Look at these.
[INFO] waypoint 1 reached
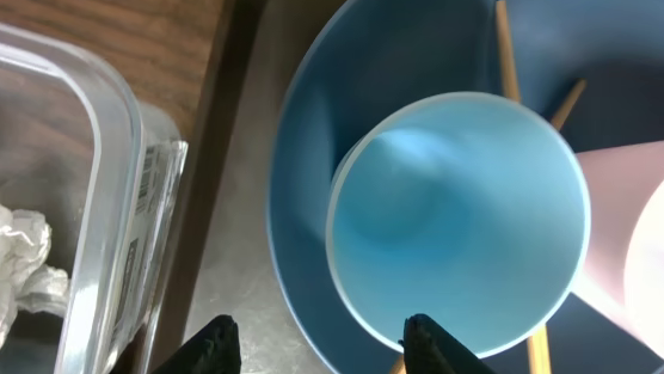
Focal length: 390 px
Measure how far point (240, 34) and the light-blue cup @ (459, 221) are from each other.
5.1 inches.

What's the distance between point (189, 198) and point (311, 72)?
3.4 inches.

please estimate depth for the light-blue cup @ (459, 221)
6.8 inches.

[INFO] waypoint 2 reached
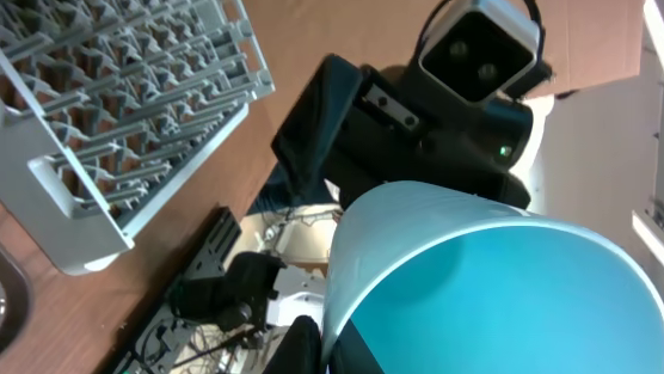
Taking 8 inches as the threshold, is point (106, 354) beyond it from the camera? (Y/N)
Y.

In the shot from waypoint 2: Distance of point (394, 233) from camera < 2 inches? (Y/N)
N.

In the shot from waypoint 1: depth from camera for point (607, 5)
6.5 inches.

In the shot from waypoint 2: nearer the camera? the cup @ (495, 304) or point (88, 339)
The cup @ (495, 304).

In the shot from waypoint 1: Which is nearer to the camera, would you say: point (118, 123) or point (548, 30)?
Point (118, 123).

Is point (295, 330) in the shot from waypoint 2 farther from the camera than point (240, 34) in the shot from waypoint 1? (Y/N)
N.

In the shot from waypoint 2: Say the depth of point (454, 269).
5.6 inches.

